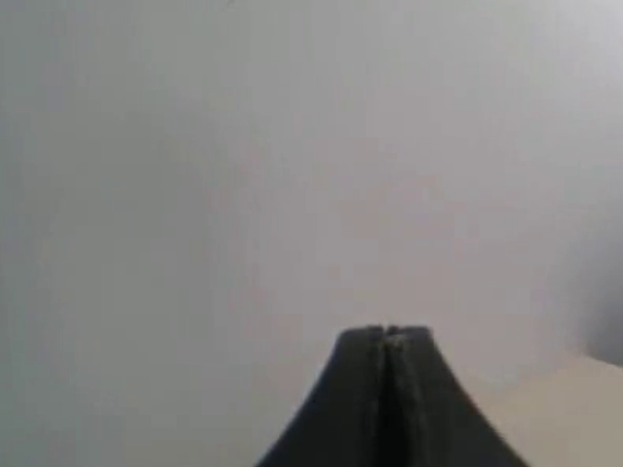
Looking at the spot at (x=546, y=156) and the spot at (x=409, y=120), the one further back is the spot at (x=546, y=156).
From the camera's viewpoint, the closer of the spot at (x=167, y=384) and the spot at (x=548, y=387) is the spot at (x=167, y=384).
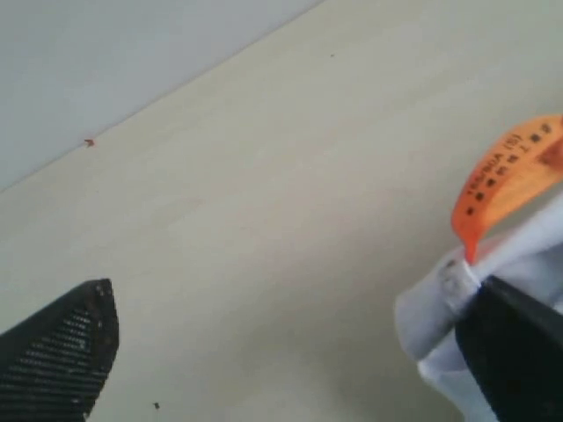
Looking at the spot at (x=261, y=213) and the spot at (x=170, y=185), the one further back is the spot at (x=170, y=185).
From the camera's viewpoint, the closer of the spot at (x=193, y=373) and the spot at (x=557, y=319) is the spot at (x=557, y=319).
